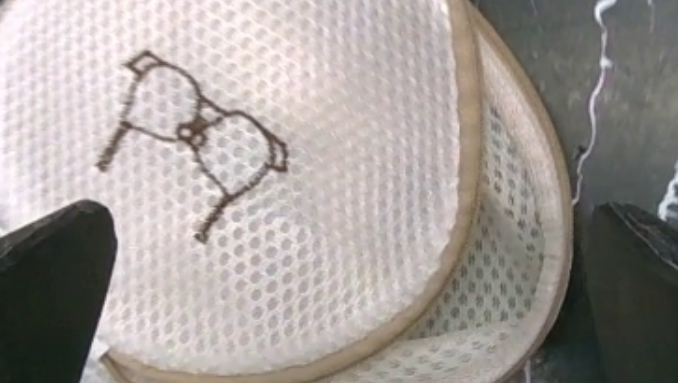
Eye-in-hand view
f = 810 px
[request] How far away does pixel column 19, row 234 sit from the point where this was shot, in millimetres? Number only.
[reply] 129
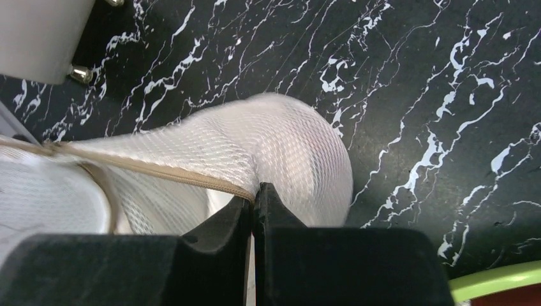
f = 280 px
[request] How far away does pixel column 205, row 71 sit from the point where this was shot, in millimetres? Number only.
[reply] 368
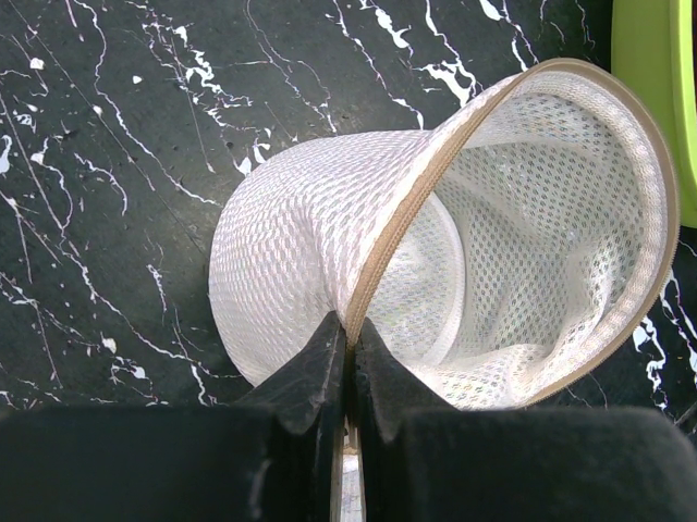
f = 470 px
[request] How far away does pixel column 564, row 156 sit from the point where this was shot, in millimetres? Number only.
[reply] 182
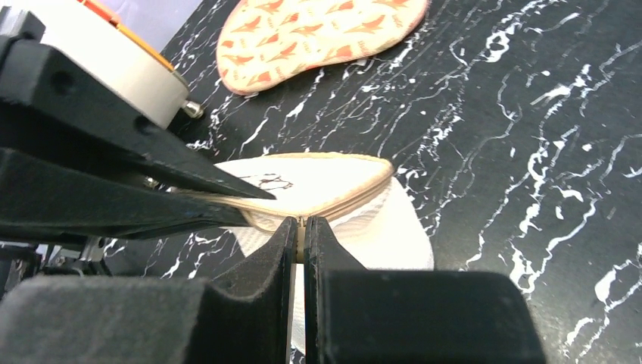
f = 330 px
[request] How far away does pixel column 292, row 24 sit from the point where this was shot, in millimetres? Number only.
[reply] 469
